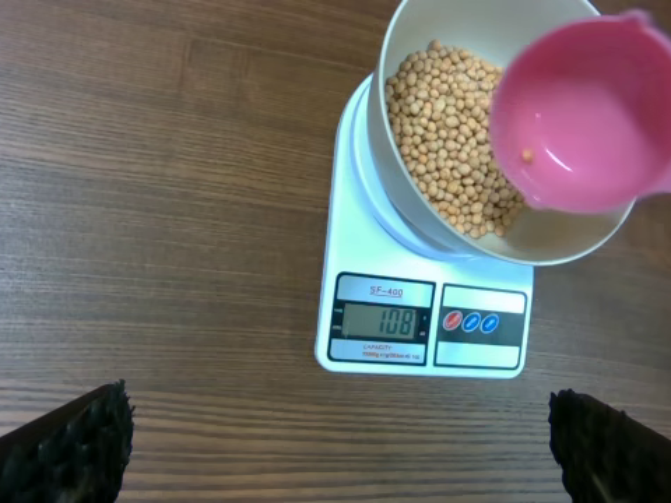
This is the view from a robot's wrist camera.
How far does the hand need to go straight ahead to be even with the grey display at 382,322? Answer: roughly 16.9 cm
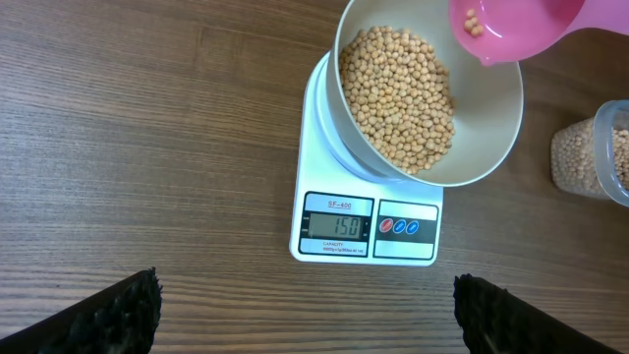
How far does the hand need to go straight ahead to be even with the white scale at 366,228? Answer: roughly 17.5 cm
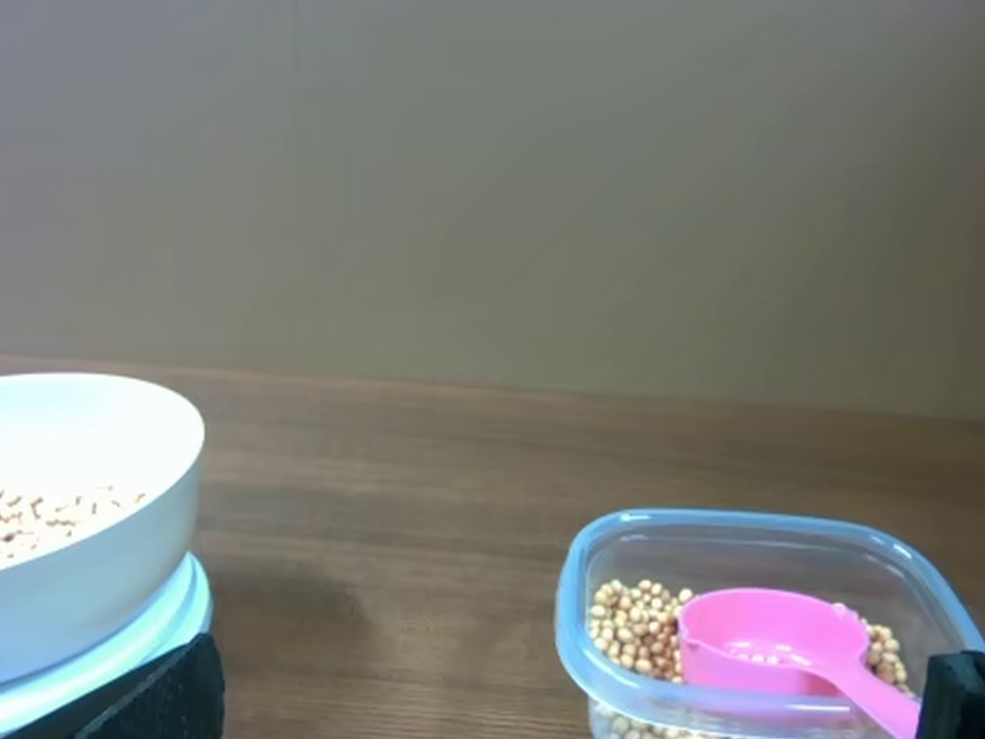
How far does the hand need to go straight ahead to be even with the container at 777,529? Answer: roughly 21.7 cm
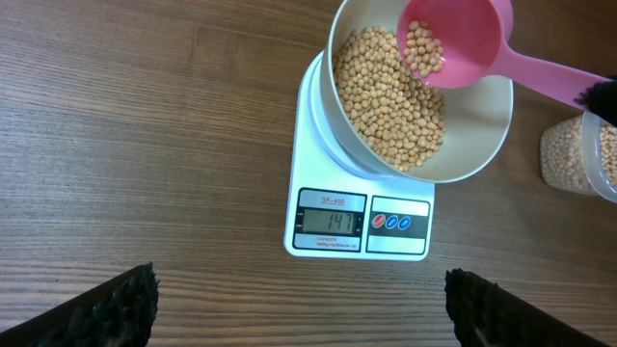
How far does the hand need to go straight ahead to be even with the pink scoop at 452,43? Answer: roughly 17.3 cm
